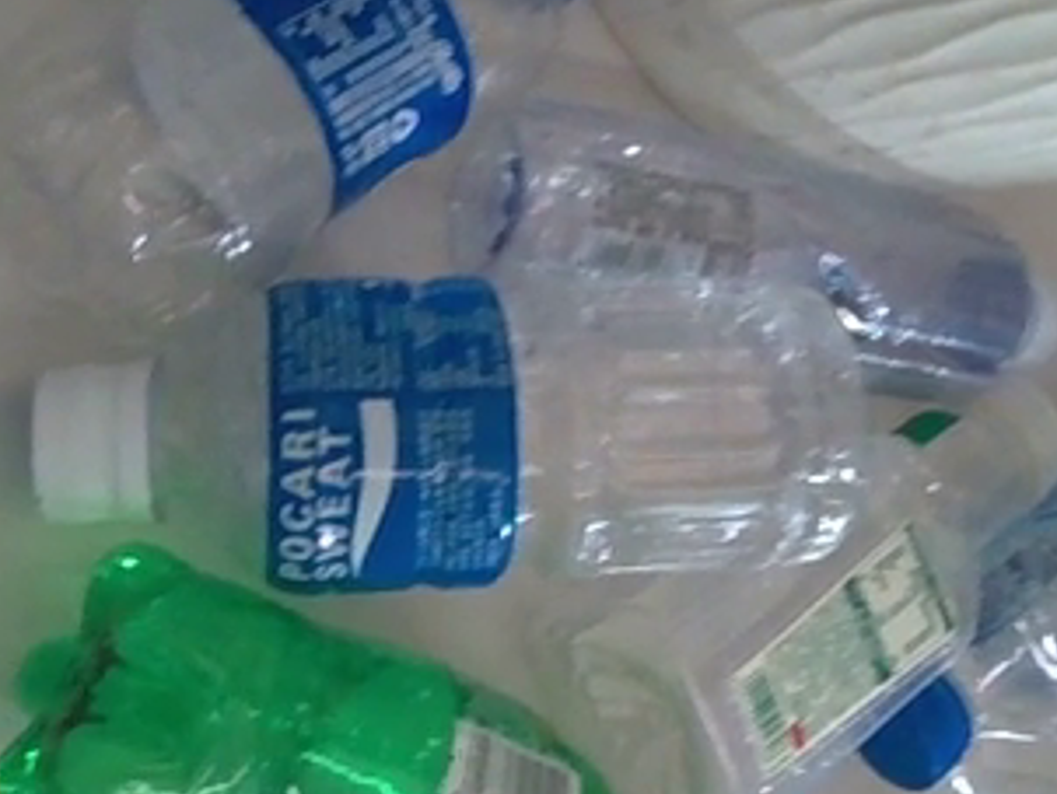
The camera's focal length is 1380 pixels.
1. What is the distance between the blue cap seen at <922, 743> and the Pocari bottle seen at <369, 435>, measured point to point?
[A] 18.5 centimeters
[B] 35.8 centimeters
[A]
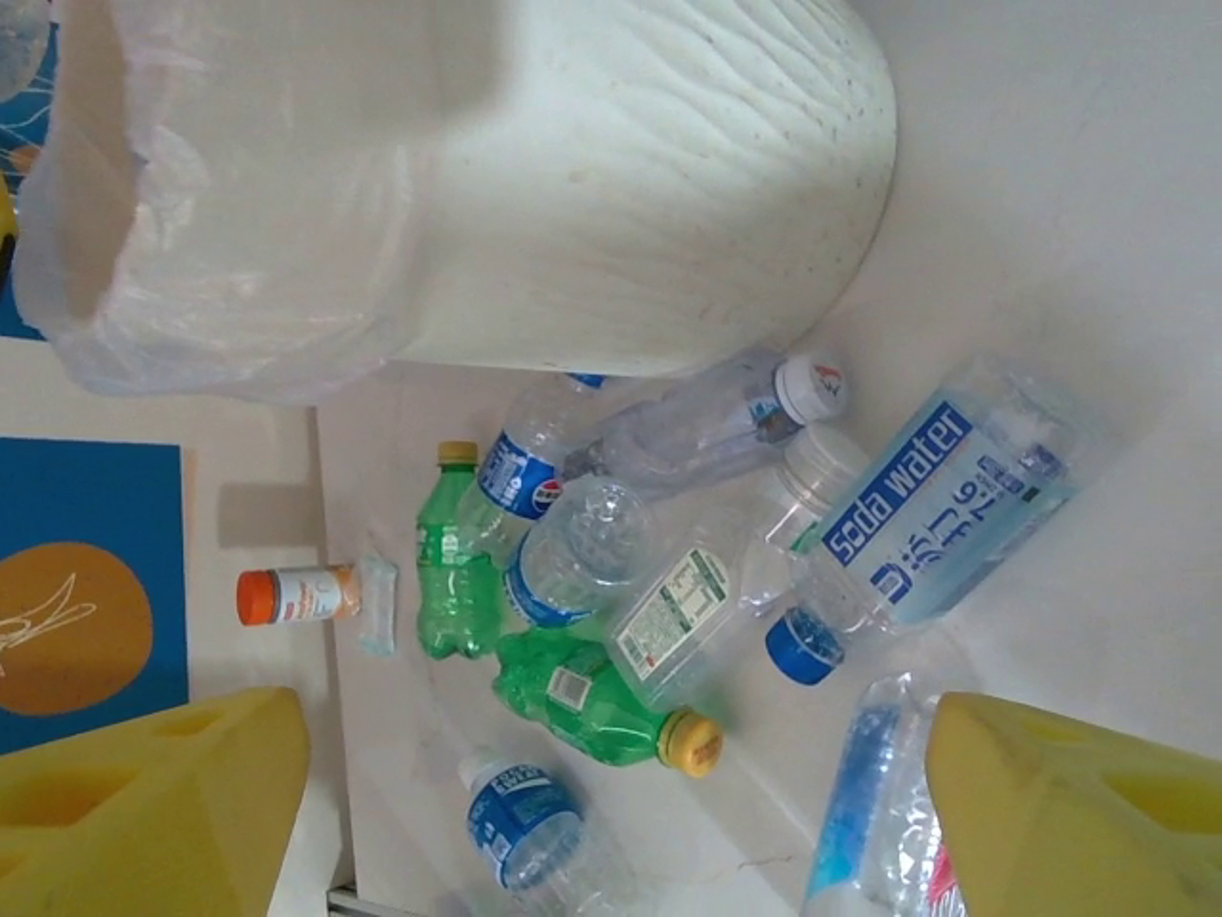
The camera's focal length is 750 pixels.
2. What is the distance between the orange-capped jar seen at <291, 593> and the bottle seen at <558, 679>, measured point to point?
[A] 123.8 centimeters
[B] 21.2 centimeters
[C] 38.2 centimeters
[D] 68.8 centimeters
[C]
